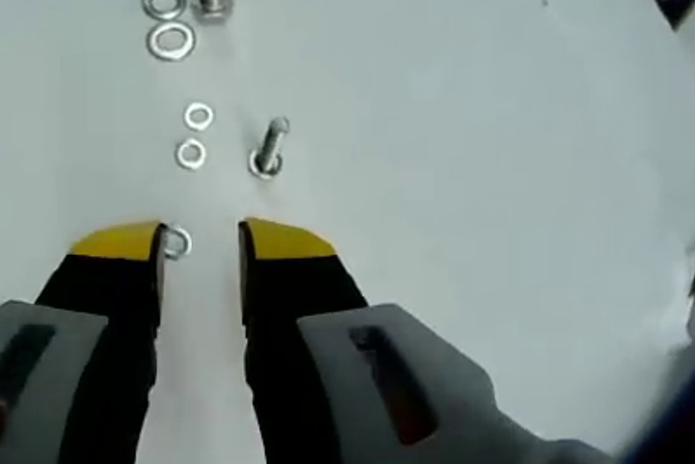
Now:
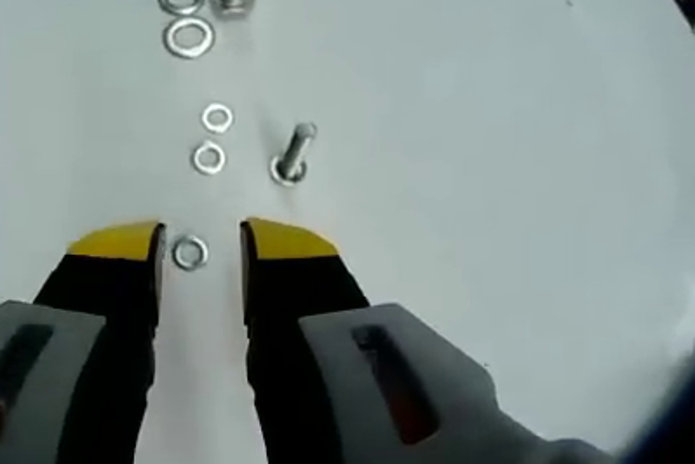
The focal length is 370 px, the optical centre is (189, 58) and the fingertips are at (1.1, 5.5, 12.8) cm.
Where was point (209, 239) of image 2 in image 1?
[192, 230]
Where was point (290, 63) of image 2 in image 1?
[267, 65]
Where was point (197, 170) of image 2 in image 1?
[181, 165]
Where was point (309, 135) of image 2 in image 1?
[282, 129]
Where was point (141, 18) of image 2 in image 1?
[125, 23]
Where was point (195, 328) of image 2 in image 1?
[191, 327]
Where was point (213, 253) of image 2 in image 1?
[203, 247]
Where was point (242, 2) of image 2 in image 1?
[222, 7]
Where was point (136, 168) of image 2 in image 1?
[123, 165]
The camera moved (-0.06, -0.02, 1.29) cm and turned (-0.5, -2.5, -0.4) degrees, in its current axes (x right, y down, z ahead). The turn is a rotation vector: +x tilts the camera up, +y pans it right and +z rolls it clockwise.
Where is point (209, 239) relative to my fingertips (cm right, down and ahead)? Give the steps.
Same point in image 1: (192, 230)
Lens distortion: too large to triangulate
Depth ≈ 18.0 cm
Right of the camera ≈ 1.1 cm
Down from the camera ≈ 9.6 cm
From the fingertips = (right, down, depth) − fingertips = (1.1, 9.6, 18.0) − (1.1, 5.5, 12.8) = (0.0, 4.1, 5.2) cm
Would closing now pinch that exact spot? no
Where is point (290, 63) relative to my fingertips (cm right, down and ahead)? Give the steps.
Same point in image 1: (267, 65)
Lens distortion: small
Without the rotation = (267, 65) rotated by (0.5, 2.5, 0.4) degrees = (284, 62)
Disparity in x = 284 − 290 = -6 px, too small to triangulate
Depth ≈ 24.0 cm
Right of the camera ≈ 6.7 cm
Down from the camera ≈ 0.3 cm
From the fingertips = (right, down, depth) − fingertips = (6.7, 0.3, 24.0) − (1.1, 5.5, 12.8) = (5.6, -5.2, 11.2) cm
Would closing now pinch that exact spot? no
